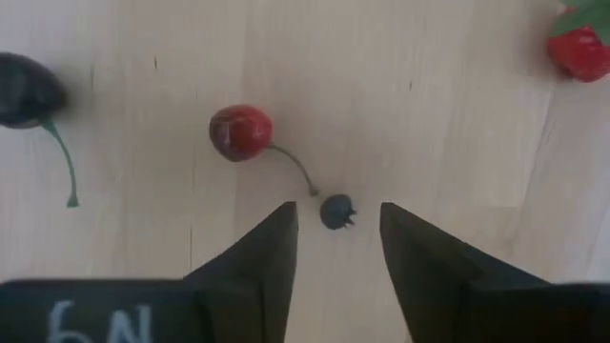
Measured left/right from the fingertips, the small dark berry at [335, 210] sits 0.004 m to the right.
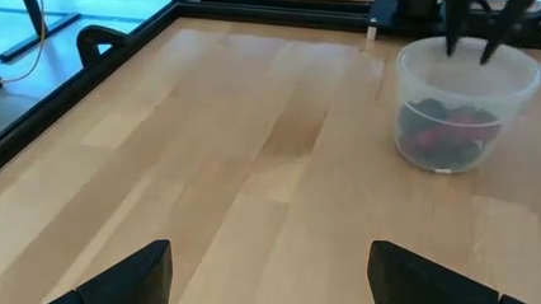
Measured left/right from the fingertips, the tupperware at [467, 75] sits 0.205 m to the right.
